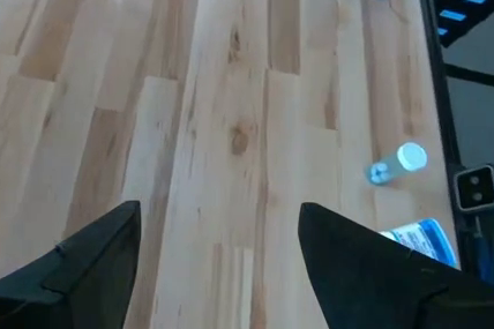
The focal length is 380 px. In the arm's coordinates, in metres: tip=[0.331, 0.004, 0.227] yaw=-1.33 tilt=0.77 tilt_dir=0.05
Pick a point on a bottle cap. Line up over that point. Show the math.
Bottle cap: at (412, 154)
Spot straight below the gripper: (156, 283)
Error right in the image ≈ 0.236 m
Error up in the image ≈ 0.116 m
Image right, in the arm's axes = (cos(yaw), sin(yaw)) = (cos(-1.33), sin(-1.33)) = (0.238, -0.971)
Image up, in the arm's axes = (-sin(yaw), cos(yaw)) = (0.971, 0.238)
Move = error right * image right + error up * image up = 0.236 * (0.238, -0.971) + 0.116 * (0.971, 0.238) = (0.169, -0.202) m
Target = tip + move = (0.331, 0.004) + (0.169, -0.202) = (0.500, -0.198) m
Distance to move = sqrt(0.169^2 + (-0.202)^2) = 0.263 m
Already lined up (within 0.02 m)? 0.263 >= 0.02, so no
